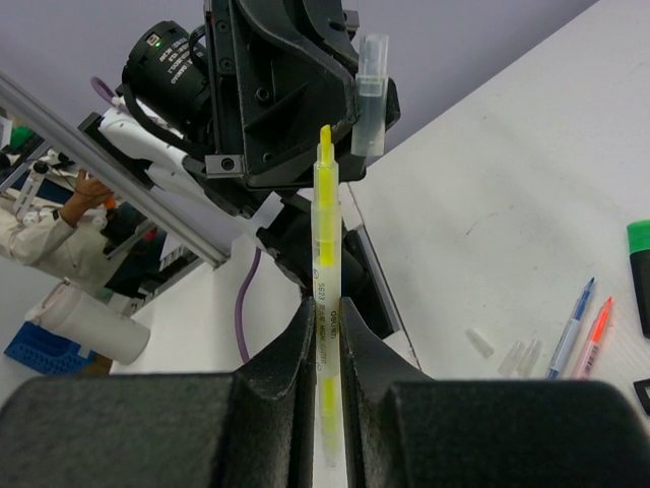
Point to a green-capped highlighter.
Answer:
(639,275)

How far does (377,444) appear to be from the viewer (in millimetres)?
48

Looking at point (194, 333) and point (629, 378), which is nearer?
point (629, 378)

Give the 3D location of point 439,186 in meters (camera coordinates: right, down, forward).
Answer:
(0.146, -0.087, 0.548)

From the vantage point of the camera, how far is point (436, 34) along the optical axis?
24.35 inches

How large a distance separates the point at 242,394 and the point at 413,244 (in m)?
0.490

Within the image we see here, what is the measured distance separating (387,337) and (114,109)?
388mm

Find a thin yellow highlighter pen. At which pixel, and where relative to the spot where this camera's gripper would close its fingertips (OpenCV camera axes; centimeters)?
[325, 244], offset (-0.1, -2.0, -1.9)

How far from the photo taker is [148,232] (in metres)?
1.434

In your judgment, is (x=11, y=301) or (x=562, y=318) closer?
(x=562, y=318)

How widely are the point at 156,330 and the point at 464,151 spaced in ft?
2.136

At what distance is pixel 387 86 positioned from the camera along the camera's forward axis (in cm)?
11.3

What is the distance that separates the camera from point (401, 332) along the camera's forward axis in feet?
1.429

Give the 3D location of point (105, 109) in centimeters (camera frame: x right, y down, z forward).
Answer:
(-35.6, -22.0, 61.7)

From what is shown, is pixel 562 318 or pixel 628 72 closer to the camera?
pixel 562 318

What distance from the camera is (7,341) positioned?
6.898 feet

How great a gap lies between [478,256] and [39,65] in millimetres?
656

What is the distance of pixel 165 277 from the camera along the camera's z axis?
1.126m

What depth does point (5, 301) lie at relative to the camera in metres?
2.184
